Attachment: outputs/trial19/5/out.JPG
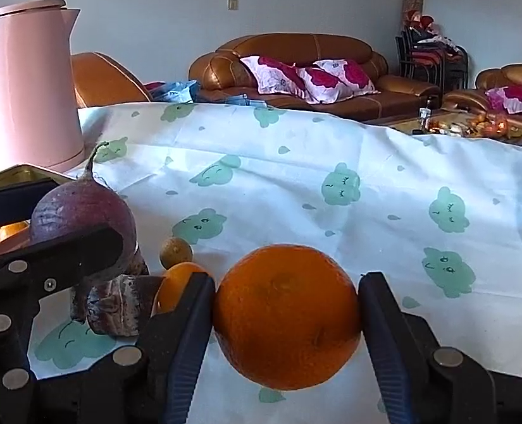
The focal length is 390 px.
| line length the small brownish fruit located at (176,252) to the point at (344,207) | 18.1 cm. |
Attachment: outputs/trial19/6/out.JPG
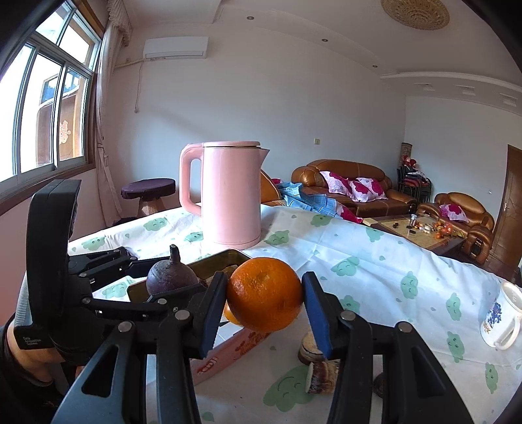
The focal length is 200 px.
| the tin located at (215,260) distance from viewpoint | 32.8 cm. |
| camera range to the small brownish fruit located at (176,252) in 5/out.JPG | 28.4 cm. |
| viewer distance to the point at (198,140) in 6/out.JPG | 221.4 cm. |
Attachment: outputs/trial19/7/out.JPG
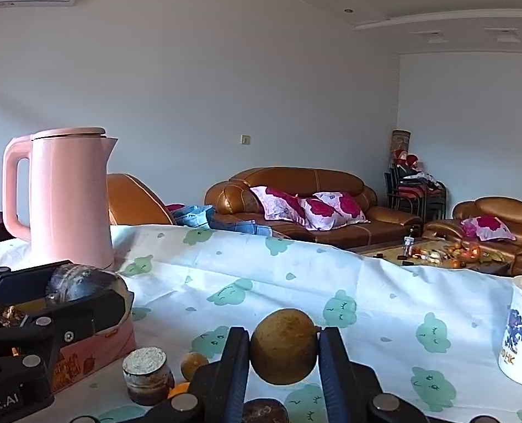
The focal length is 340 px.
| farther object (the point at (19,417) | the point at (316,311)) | The point at (316,311). |
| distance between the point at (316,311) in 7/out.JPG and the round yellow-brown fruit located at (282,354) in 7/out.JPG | 31.4 cm. |
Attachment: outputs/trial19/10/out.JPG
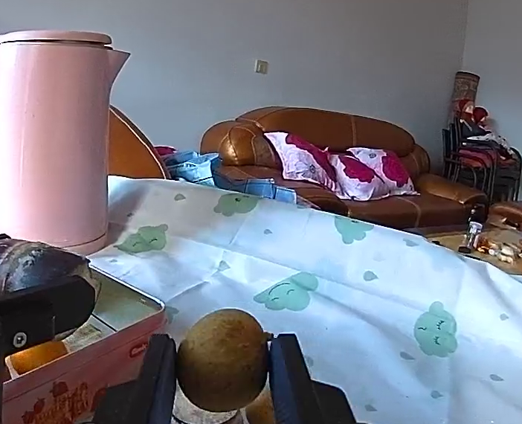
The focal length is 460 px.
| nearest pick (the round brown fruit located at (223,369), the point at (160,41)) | The round brown fruit located at (223,369). |
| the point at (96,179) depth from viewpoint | 45.2 cm. |
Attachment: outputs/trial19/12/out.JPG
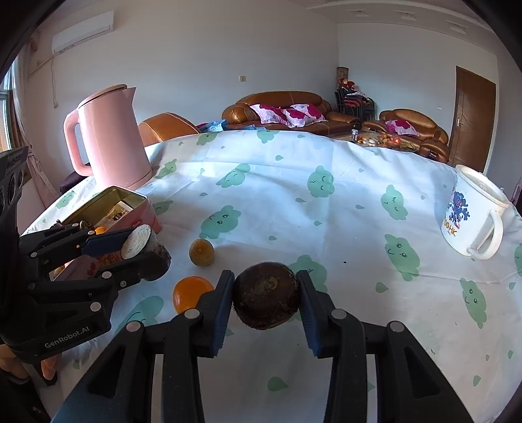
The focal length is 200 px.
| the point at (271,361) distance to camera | 11.7 cm. |
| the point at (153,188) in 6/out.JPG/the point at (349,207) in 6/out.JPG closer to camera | The point at (153,188) in 6/out.JPG. |
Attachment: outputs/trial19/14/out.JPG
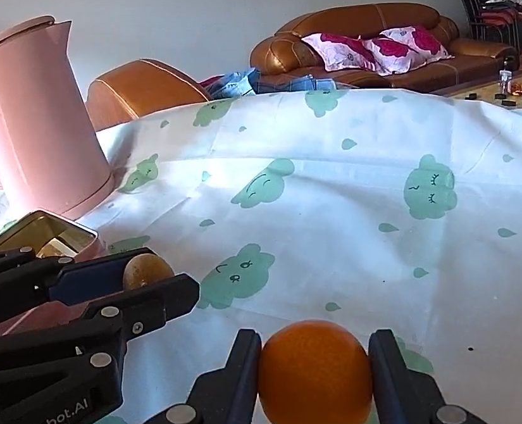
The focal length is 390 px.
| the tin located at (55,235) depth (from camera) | 34.7 cm. |
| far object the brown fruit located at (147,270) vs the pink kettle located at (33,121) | The pink kettle. |
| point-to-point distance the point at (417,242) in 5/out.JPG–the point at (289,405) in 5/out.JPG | 20.2 cm. |
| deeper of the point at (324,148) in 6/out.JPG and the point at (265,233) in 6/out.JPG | The point at (324,148) in 6/out.JPG. |
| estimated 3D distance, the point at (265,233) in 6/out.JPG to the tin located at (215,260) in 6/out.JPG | 19.9 cm. |
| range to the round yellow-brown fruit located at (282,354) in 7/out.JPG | 10.8 cm. |
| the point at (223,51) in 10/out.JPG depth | 285.5 cm. |
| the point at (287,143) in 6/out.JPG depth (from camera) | 264.3 cm. |
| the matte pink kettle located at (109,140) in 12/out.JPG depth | 27.7 cm. |
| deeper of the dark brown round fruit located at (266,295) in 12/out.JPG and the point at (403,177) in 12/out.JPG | The point at (403,177) in 12/out.JPG. |
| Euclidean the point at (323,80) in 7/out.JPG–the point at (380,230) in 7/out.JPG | 184.4 cm. |
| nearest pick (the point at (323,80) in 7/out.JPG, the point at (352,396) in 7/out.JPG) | The point at (352,396) in 7/out.JPG. |
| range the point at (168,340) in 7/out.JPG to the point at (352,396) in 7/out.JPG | 28.7 cm. |
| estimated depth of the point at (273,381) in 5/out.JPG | 10.8 cm. |
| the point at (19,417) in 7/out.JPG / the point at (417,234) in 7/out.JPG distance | 369.9 cm. |
